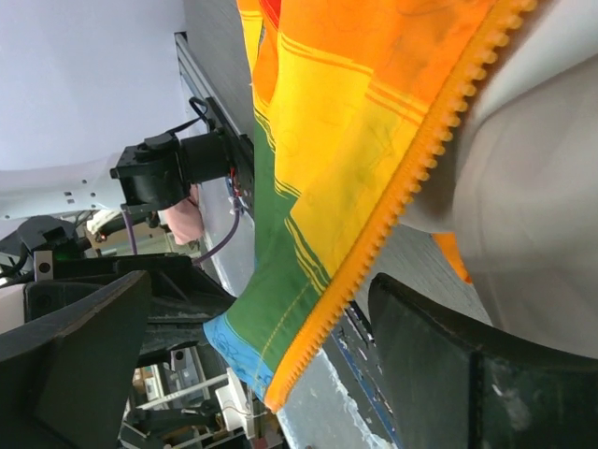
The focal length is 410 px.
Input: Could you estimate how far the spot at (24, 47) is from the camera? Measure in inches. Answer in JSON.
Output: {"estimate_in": 24.2}
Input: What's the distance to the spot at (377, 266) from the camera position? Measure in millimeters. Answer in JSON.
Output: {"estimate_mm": 284}
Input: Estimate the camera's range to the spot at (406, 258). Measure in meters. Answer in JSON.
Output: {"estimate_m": 0.249}
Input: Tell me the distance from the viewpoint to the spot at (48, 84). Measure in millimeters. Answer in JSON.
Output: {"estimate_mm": 669}
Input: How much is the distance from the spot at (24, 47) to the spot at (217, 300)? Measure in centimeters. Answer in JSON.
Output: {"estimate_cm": 64.9}
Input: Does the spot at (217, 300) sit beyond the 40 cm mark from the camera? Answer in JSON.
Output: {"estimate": false}
